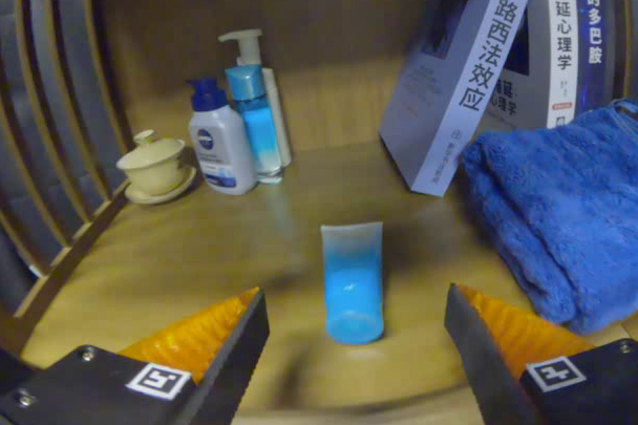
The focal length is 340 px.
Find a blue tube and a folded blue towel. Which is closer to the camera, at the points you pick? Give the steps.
Blue tube: pixel (354, 280), depth ≈ 18.1 cm
Folded blue towel: pixel (597, 213), depth ≈ 15.7 cm
Depths: 15.7 < 18.1
Answer: folded blue towel
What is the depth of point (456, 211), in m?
0.28
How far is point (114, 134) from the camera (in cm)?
34.5
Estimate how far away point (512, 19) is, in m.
0.23
